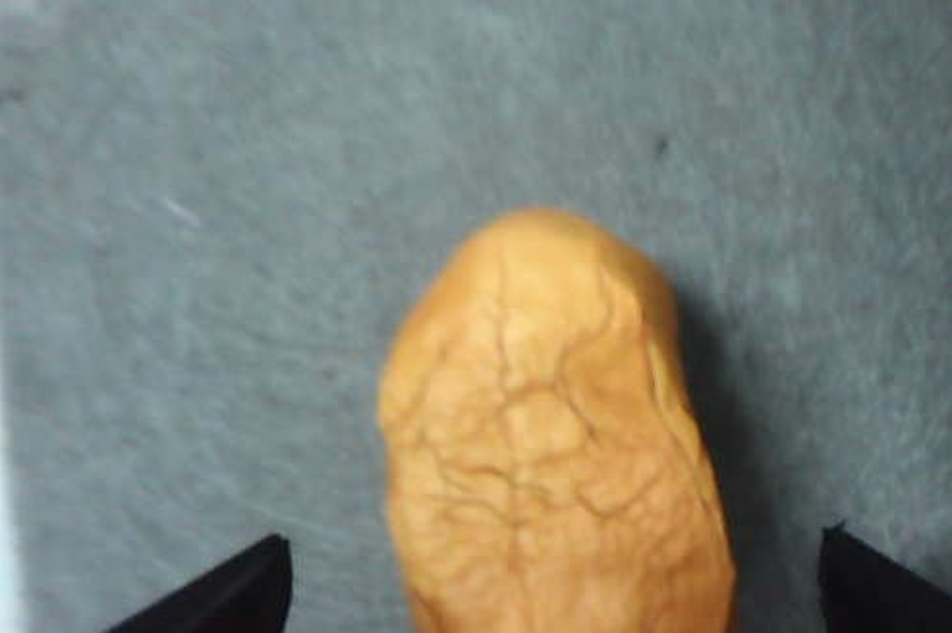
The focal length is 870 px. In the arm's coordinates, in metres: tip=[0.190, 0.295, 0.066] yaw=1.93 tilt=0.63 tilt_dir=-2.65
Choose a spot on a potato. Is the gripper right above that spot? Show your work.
Potato: at (549, 510)
Spot straight below the gripper: (561, 560)
Error right in the picture ~ -0.002 m
Error up in the picture ~ 0.006 m
Picture right, in the arm's axes = (cos(yaw), sin(yaw)) = (cos(1.93), sin(1.93)) = (-0.352, 0.936)
Picture up, in the arm's axes = (-sin(yaw), cos(yaw)) = (-0.936, -0.352)
Move = error right * picture right + error up * picture up = -0.002 * (-0.352, 0.936) + 0.006 * (-0.936, -0.352) = (-0.005, -0.004) m
Target = tip + move = (0.190, 0.295) + (-0.005, -0.004) = (0.185, 0.291) m
Length of the move = sqrt((-0.005)**2 + (-0.004)**2) = 0.006 m
Lined up (within 0.02 m)? 0.006 < 0.02, so yes
